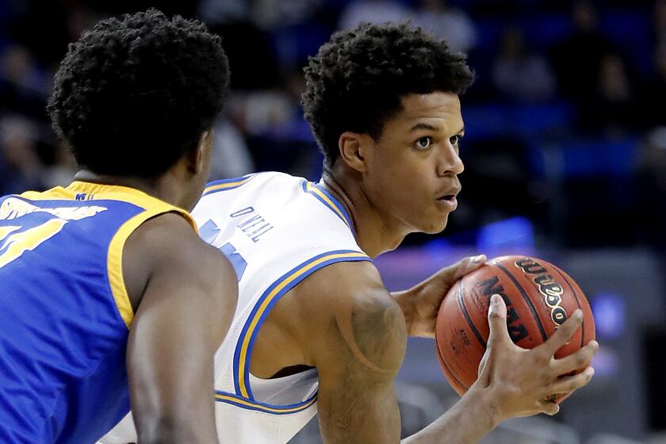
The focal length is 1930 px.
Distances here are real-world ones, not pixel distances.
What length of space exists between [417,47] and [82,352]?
2.74 metres

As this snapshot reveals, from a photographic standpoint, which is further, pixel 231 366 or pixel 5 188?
pixel 5 188

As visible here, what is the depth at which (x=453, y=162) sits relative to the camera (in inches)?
237

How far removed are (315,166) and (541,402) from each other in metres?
9.39

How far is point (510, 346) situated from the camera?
548 centimetres

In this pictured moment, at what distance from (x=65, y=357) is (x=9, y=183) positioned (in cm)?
987

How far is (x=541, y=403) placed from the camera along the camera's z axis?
5.58m

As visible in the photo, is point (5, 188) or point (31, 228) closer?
point (31, 228)

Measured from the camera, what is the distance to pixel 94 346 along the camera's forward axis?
3.54 metres

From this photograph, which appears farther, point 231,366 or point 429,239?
point 429,239

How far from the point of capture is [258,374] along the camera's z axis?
17.7 feet

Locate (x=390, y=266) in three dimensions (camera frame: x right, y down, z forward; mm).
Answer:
(398, 304, 13359)

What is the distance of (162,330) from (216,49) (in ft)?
3.33

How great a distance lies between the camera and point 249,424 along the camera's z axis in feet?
18.2

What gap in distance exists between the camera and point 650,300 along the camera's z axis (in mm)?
14617

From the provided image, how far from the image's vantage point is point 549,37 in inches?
804

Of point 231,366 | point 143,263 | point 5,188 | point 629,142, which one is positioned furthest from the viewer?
point 629,142

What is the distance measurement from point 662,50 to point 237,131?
15.7ft

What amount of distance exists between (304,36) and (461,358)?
573 inches

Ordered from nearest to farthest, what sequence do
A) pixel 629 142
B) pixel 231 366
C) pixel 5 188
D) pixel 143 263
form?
pixel 143 263, pixel 231 366, pixel 5 188, pixel 629 142

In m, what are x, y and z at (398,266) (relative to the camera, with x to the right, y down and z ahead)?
(0.45, 0.31, 13.38)

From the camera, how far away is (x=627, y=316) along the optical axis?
14.4m

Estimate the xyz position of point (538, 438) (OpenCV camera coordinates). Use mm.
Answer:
(1320, 1391, 12391)
